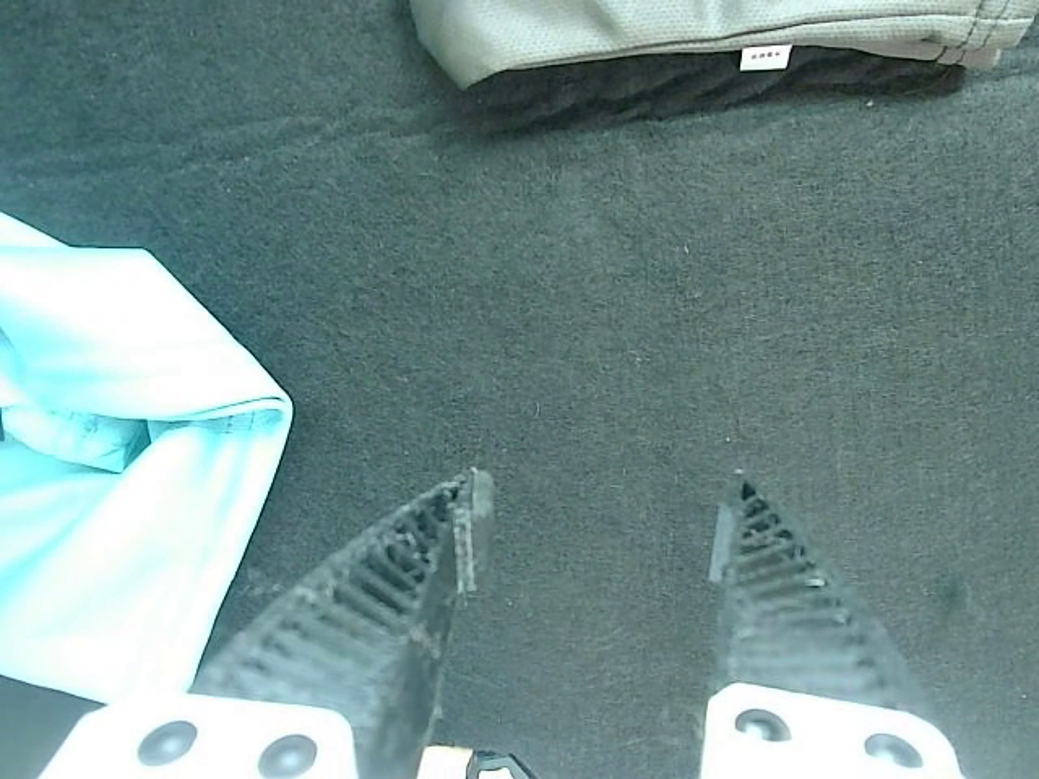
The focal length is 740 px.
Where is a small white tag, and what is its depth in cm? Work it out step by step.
Position in the image: (758, 57)
Endpoints: (741, 58), (788, 58)
Size in pixels = 788 - 741 = 47 px
Physical size ≈ 1.3 cm
Depth = focal length * physical size / size in pixels = 740 * 1.3 / 47 = 20.5 cm
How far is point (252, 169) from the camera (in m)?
0.23
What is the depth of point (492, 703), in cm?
25.7
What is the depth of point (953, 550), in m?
0.25
